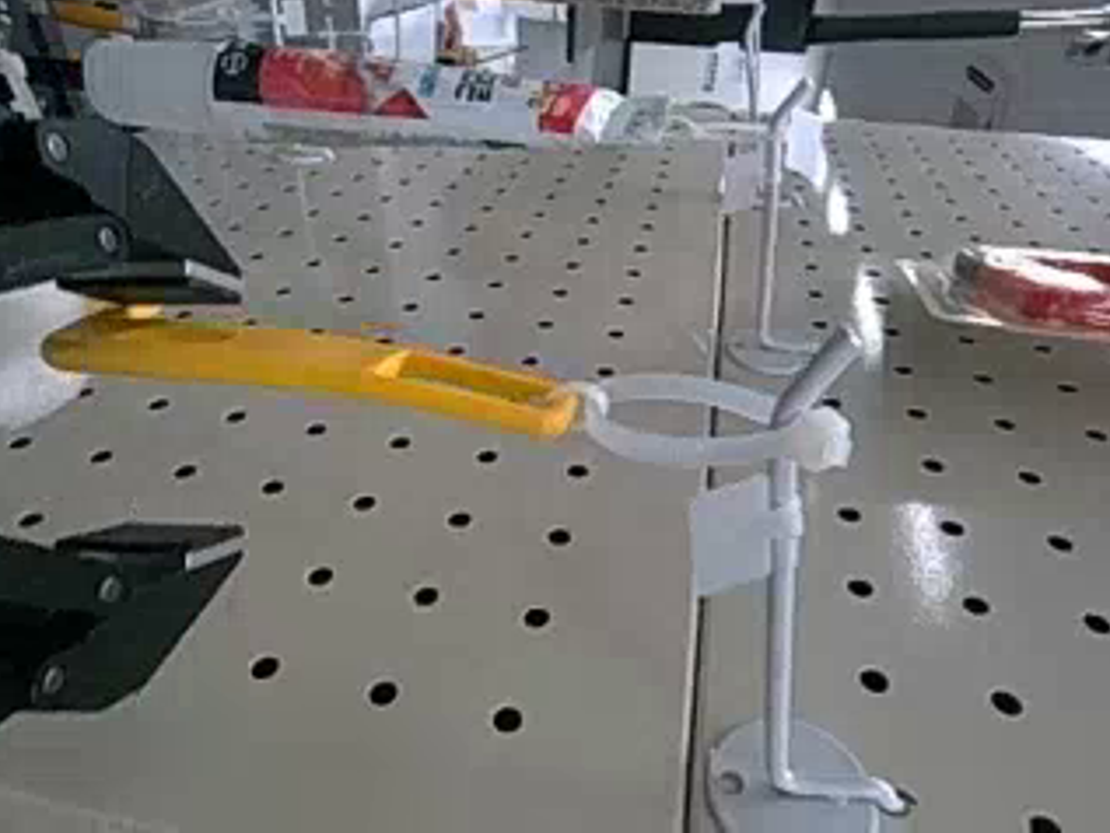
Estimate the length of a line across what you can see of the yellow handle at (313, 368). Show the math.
True span ≈ 8.5 cm
Endpoints: (56, 332), (576, 405)
Apparent span = √((576 - 56)² + (405 - 332)²) = 525 px
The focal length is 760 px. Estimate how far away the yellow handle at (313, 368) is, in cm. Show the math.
Distance from the camera = focal length × true span / apparent span = 760 × 8.5 / 525 = 12.3 cm
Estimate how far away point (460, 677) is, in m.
0.176
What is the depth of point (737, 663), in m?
0.182
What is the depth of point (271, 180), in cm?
44.7
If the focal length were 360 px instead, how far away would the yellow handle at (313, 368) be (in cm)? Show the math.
Distance from the camera = focal length × true span / apparent span = 360 × 8.5 / 525 = 5.8 cm
